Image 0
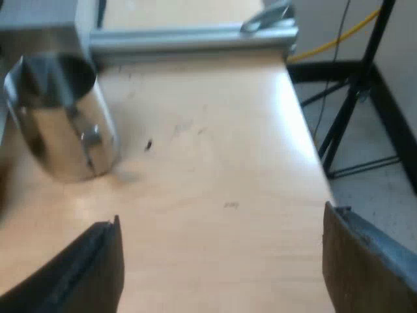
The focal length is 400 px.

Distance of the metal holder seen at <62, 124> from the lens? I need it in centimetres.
30.8
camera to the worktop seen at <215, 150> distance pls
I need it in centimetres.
39.4
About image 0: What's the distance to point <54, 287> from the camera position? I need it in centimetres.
7.5
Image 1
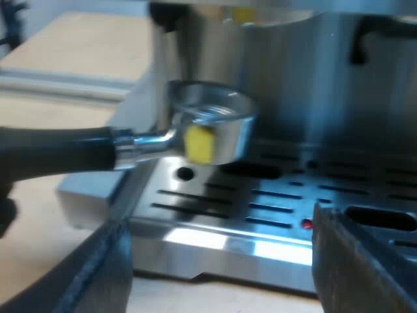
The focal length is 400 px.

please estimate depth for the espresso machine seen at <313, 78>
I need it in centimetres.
33.6
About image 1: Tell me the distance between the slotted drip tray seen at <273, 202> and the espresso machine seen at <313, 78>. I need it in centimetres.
10.9
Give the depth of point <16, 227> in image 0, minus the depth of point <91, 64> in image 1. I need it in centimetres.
-28.7
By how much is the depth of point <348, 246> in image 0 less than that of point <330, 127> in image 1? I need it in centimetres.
26.1
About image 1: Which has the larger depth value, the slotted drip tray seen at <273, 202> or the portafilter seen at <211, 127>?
slotted drip tray
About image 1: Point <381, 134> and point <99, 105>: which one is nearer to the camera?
point <381, 134>
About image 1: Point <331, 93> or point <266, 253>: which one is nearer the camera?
point <266, 253>
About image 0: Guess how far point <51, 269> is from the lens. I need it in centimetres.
8.1
